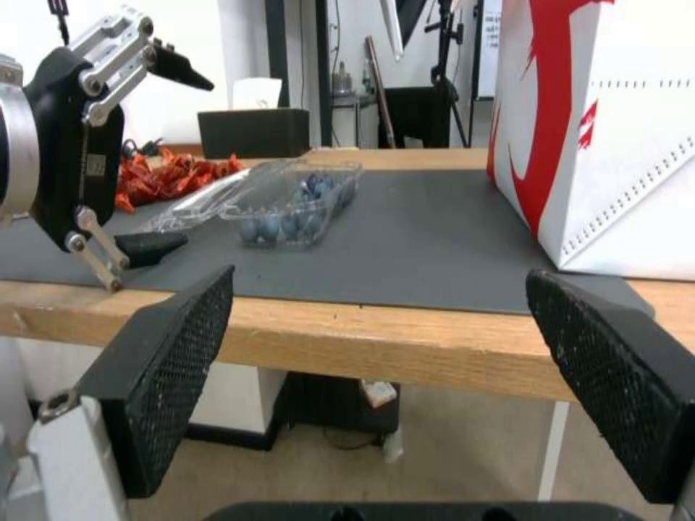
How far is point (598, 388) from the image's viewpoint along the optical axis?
0.085m

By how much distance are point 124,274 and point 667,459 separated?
0.324 metres

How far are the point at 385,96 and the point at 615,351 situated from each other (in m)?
2.756

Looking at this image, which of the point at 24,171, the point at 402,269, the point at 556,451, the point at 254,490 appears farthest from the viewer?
the point at 254,490

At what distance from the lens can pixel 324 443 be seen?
1.194 m

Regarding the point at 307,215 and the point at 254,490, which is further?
the point at 254,490

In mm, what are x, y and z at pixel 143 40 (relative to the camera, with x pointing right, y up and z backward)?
(-128, 104, -215)

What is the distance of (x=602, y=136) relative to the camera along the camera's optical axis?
0.727ft

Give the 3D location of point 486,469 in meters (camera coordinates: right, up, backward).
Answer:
(0.432, -0.484, -1.097)

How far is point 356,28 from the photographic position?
2541 mm

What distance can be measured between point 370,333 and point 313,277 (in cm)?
7.7

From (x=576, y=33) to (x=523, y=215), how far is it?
0.439 feet

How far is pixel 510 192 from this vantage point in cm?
37.1

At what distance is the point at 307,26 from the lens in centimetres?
126.5

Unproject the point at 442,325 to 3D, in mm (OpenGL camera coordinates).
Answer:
(55, -27, -207)

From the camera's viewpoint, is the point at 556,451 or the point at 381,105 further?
the point at 381,105

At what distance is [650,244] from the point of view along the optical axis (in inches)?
9.22

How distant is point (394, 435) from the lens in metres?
1.160

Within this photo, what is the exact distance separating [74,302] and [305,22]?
1.193 metres

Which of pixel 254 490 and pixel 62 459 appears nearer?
pixel 62 459

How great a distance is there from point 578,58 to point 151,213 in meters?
0.446

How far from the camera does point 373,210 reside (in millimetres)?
405

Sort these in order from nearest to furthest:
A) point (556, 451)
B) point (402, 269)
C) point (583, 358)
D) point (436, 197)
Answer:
point (583, 358), point (402, 269), point (436, 197), point (556, 451)
